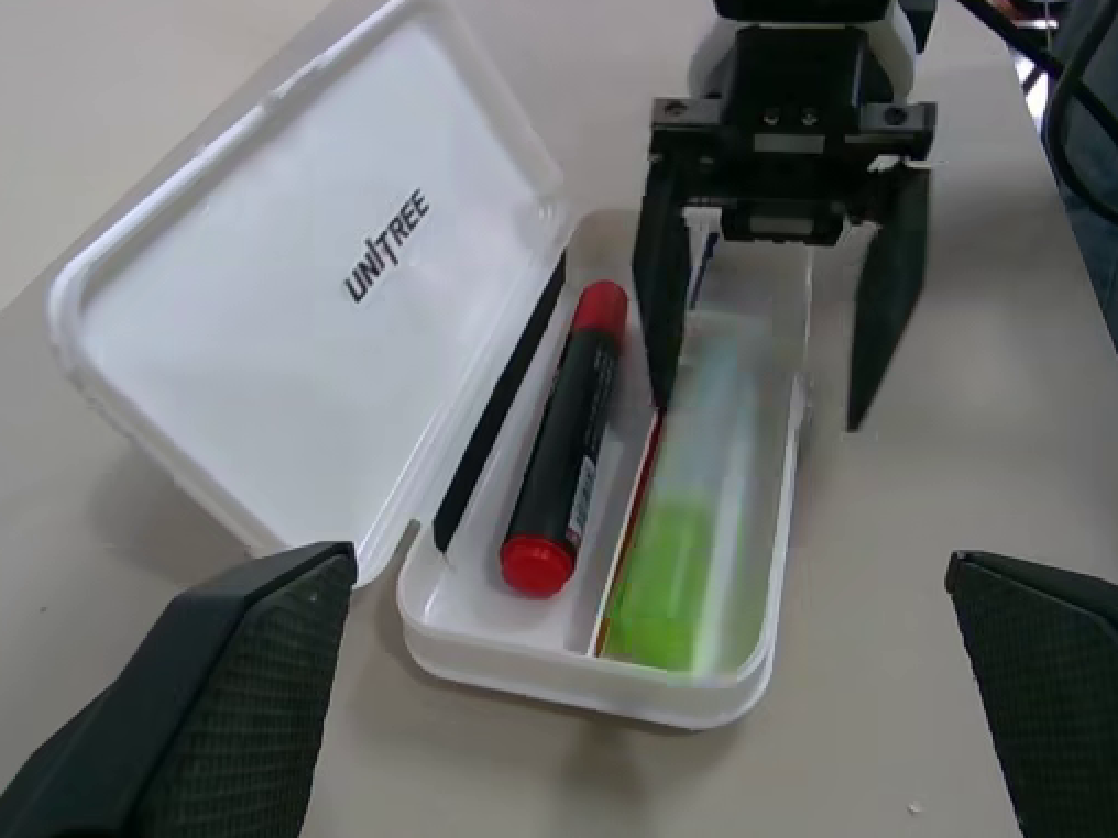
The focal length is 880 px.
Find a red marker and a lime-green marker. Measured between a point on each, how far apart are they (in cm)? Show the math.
Red marker: pixel (566, 436), depth ≈ 24.4 cm
Lime-green marker: pixel (692, 533), depth ≈ 22.7 cm
Difference in the image plane ≈ 4.3 cm
Depth difference = 24.4 − 22.7 = 1.7 cm
Straight-line distance = √(difference in the image plane² + depth difference²) = √(4.3² + 1.7²) = 4.6 cm
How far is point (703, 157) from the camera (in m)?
0.239
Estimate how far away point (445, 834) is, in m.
0.180
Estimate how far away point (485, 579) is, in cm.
22.4
